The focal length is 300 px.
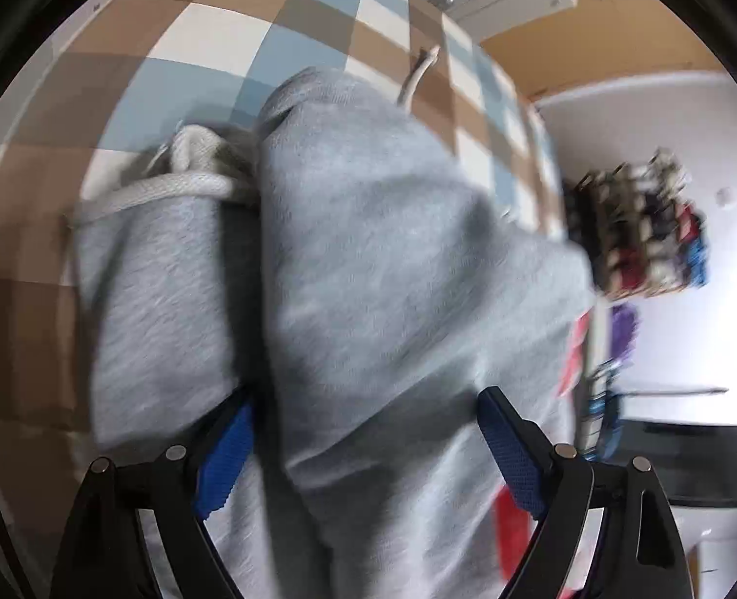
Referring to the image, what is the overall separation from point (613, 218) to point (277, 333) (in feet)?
5.79

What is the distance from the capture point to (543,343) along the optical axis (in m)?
0.13

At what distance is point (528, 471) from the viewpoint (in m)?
0.07

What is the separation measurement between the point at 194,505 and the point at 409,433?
0.08 meters

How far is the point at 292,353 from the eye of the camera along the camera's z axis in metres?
0.10

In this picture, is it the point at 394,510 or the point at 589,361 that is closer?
the point at 394,510

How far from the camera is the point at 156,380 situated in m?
0.09

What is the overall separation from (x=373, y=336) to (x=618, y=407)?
638 millimetres

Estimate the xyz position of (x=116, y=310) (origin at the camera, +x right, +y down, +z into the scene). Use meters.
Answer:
(-0.086, 0.002, 0.077)

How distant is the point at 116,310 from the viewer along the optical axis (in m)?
0.08

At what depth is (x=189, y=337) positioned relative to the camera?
3.67 inches

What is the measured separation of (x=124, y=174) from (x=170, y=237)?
0.05 meters

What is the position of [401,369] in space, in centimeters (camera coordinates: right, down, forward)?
(1.2, 2.4, 10.4)

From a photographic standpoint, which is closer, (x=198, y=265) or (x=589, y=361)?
(x=198, y=265)

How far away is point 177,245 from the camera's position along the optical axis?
0.09 metres

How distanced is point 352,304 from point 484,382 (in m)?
0.07

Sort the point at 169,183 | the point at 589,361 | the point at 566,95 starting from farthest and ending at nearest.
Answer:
the point at 566,95
the point at 589,361
the point at 169,183

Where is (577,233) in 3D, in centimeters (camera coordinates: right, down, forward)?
(114.8, -37.9, 135.6)

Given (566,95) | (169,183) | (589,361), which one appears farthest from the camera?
(566,95)

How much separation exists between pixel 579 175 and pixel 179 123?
87.28 inches

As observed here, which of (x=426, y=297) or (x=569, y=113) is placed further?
(x=569, y=113)

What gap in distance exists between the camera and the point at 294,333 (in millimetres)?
97

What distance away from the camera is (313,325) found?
0.324 feet
